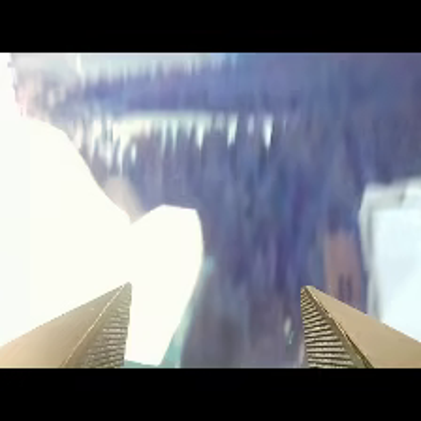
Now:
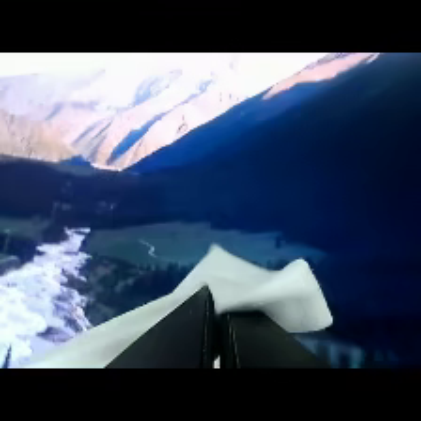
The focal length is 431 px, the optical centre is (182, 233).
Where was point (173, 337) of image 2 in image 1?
on the gripper
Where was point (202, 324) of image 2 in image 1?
on the gripper
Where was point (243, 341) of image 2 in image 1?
on the gripper
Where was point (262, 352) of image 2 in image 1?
on the gripper
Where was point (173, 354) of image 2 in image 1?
on the gripper
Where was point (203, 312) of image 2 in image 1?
on the gripper
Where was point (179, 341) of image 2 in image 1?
on the gripper
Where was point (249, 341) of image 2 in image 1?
on the gripper
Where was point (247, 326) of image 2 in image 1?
on the gripper
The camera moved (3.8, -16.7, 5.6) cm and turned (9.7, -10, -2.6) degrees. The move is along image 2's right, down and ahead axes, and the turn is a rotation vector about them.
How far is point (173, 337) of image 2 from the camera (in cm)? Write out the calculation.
Match in image 1: it moves with the camera, so can't triangulate
Depth by eye: about 11.6 cm
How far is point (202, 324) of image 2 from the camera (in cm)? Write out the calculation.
Match in image 1: it moves with the camera, so can't triangulate
Depth by eye: about 12.7 cm
